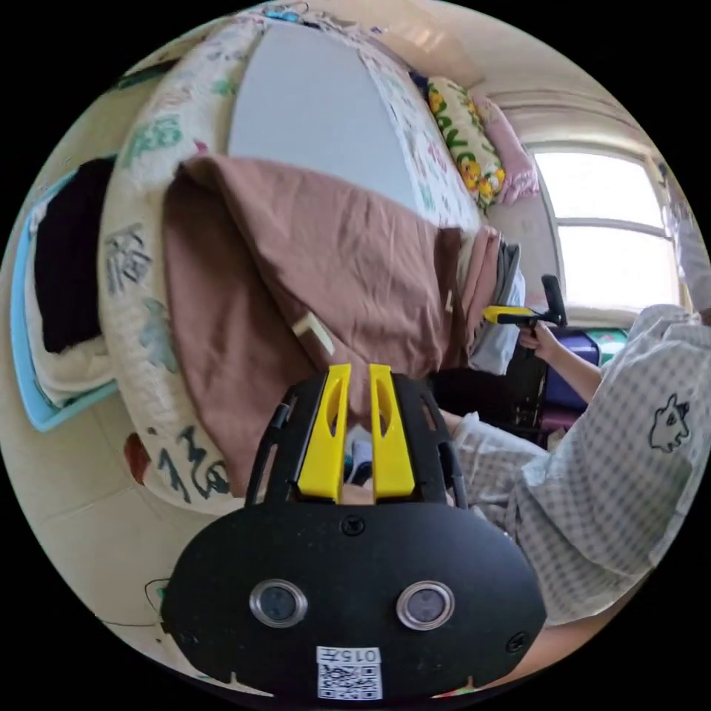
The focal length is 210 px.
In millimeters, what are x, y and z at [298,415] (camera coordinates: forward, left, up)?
(85, 25, -23)

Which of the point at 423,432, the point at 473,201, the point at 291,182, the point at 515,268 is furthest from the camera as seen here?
the point at 473,201

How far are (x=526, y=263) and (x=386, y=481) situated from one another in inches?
62.33

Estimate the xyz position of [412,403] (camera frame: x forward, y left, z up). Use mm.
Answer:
(92, -25, -19)

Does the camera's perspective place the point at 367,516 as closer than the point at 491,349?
Yes

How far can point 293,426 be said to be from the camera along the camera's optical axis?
80 mm

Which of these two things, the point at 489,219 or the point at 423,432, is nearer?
the point at 423,432

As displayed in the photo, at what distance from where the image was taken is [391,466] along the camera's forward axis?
67 mm

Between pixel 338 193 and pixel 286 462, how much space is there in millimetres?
266

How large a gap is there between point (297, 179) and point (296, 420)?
0.747 feet

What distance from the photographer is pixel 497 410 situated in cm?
93.0

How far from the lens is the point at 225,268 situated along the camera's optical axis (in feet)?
0.455

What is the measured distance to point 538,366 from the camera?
74.5 centimetres

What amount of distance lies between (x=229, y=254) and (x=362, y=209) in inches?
6.72

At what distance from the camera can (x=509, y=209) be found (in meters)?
0.911

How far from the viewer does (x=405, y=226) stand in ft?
0.925

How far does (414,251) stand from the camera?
29.7 cm

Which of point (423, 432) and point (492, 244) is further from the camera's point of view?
point (492, 244)

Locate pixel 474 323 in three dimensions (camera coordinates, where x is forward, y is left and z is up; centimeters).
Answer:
(41.2, -25.8, 8.6)

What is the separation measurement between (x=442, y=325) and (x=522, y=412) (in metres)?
0.876

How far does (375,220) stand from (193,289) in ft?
0.743

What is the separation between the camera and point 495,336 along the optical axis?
0.409m

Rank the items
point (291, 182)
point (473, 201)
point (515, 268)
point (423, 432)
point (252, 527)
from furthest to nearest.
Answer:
point (473, 201) → point (515, 268) → point (291, 182) → point (423, 432) → point (252, 527)
